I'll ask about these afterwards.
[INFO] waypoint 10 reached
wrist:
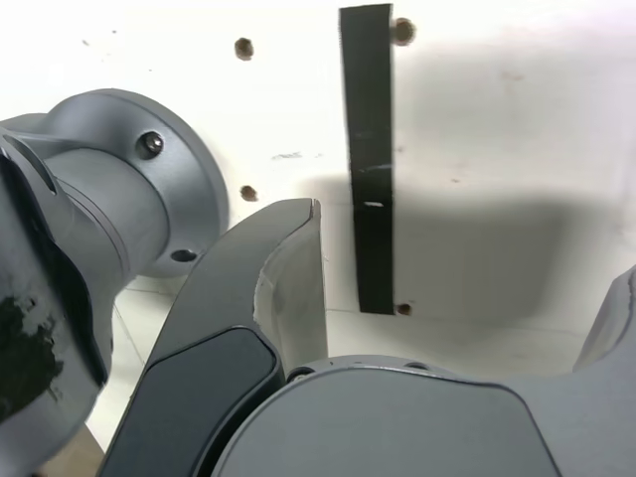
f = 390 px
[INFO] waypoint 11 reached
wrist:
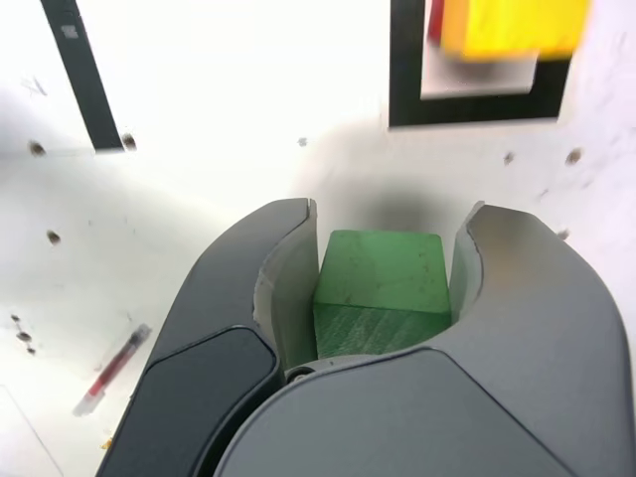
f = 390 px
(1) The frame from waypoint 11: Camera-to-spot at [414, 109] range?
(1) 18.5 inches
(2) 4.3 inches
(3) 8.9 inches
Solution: (3) 8.9 inches
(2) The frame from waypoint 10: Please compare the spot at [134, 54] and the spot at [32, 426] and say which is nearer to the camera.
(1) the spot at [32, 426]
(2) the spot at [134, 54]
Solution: (1) the spot at [32, 426]
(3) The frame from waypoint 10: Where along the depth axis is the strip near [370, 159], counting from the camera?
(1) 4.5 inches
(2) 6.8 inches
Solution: (2) 6.8 inches
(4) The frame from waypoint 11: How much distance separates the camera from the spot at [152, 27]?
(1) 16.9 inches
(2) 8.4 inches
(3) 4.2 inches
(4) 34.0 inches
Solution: (2) 8.4 inches
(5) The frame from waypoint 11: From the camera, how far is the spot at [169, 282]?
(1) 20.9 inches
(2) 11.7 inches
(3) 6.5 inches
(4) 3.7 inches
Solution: (2) 11.7 inches
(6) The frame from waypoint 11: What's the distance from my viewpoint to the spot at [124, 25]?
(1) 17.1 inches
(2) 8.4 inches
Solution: (2) 8.4 inches
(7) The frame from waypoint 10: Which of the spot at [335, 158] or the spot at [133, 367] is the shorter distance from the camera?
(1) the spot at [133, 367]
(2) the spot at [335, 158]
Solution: (2) the spot at [335, 158]
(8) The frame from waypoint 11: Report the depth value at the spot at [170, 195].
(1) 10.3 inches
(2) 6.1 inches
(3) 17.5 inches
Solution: (1) 10.3 inches
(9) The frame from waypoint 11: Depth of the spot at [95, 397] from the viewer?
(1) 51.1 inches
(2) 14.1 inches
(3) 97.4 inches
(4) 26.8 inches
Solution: (2) 14.1 inches
